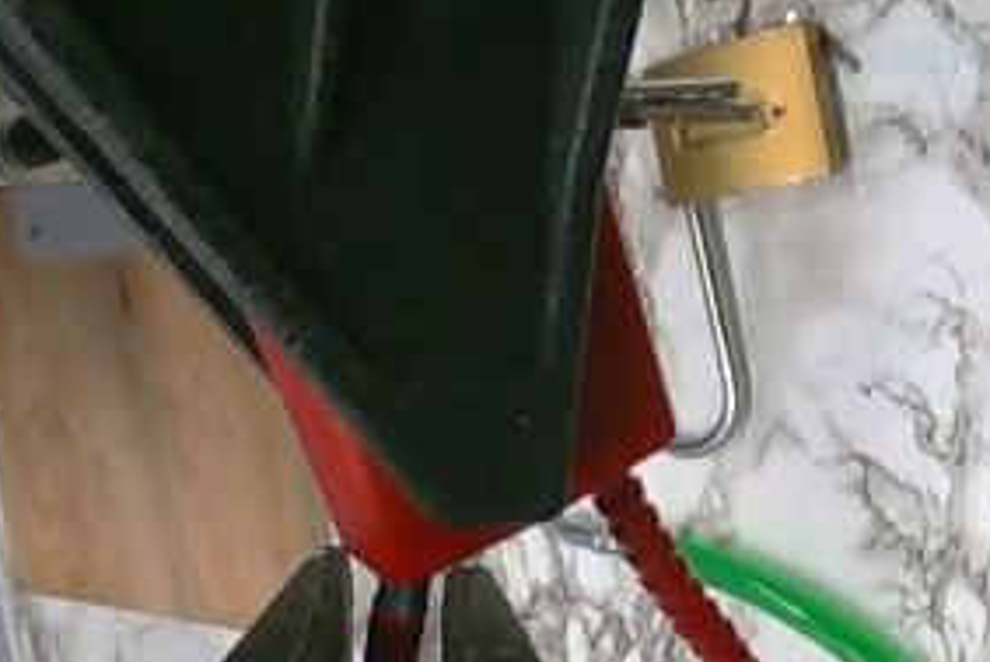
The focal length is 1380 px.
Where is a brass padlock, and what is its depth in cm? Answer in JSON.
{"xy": [781, 138], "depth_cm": 40.5}
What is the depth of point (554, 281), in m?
0.113
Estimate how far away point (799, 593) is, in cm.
44.7
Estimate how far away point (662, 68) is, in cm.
42.4
